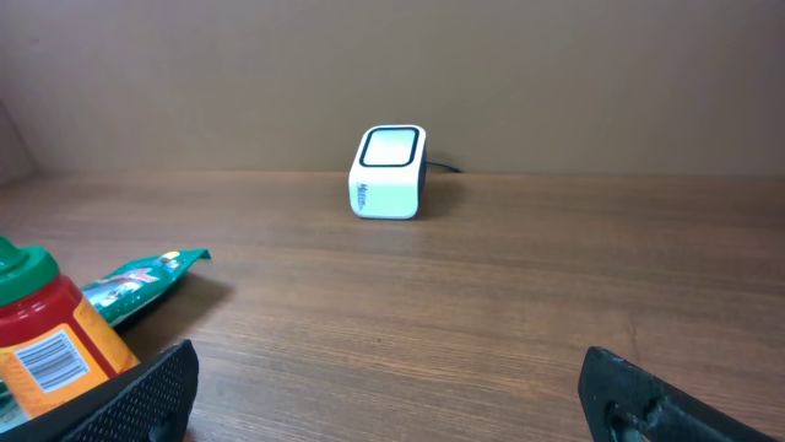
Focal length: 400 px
Which way is the barcode @ (x=55, y=357) from the fingertips, left or right, and how far?
A: left by 195 millimeters
B: right by 195 millimeters
A
how much further forward from fingertips to the barcode @ (x=55, y=357)
A: 103 millimeters
B: 223 millimeters
A
